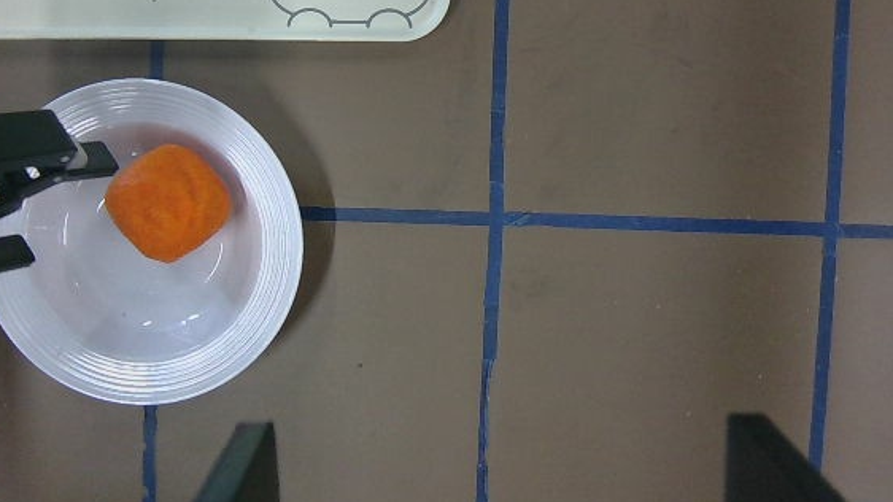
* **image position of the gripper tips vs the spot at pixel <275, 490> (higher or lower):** Higher.
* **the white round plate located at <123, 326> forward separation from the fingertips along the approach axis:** 35.2 centimeters.
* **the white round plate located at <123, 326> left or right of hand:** Left.
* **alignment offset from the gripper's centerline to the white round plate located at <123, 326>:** 23.8 centimeters to the left, then 9.3 centimeters down.
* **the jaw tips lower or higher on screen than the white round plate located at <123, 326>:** Lower.
